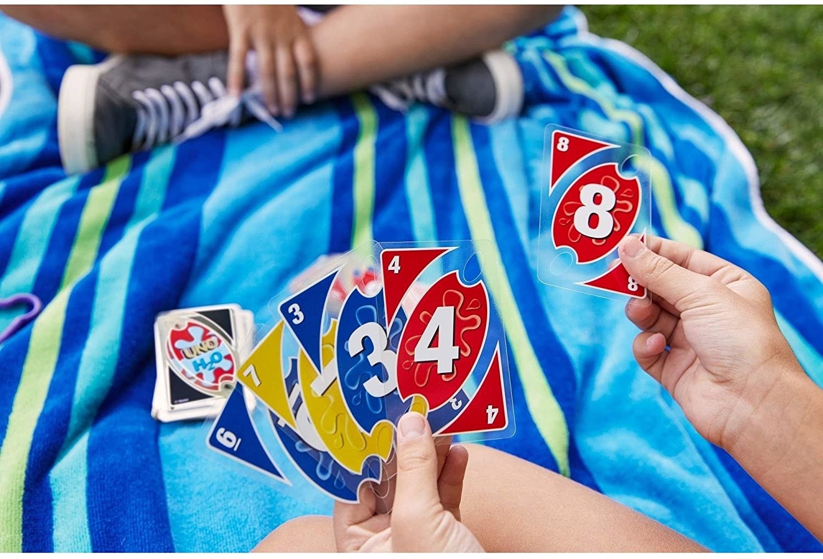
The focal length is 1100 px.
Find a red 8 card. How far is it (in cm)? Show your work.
Pixel: (592, 210)
Edge pixels: (588, 292), (593, 136)
Apparent size = sqrt((593 - 588)^2 + (292 - 136)^2) = 156 px
True size: about 9.2 cm
Distance = focal length * true size / apparent size = 1100 * 9.2 / 156 = 64.9 cm
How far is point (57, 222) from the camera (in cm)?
75.8
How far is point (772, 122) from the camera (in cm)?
94.7
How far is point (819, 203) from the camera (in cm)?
88.6
